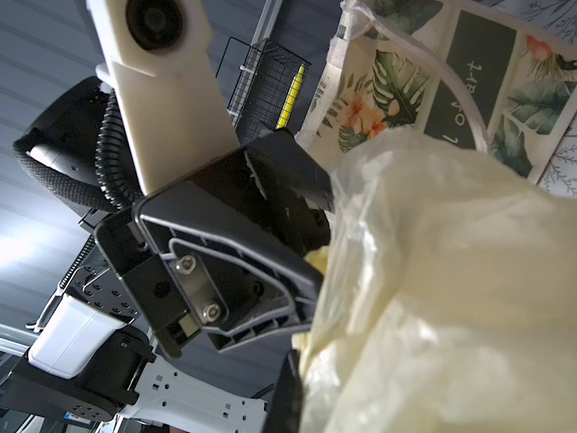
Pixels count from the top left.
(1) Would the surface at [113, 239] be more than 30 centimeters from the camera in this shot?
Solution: No
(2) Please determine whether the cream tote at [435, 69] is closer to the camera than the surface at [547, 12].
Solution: Yes
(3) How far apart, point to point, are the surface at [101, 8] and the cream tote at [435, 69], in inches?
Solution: About 10.2 inches, straight-line.
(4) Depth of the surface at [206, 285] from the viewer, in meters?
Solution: Approximately 0.132 meters.
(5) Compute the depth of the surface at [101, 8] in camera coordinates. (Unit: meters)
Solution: Maybe 0.106 meters.
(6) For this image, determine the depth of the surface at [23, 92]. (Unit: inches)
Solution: I'd estimate 26.4 inches.
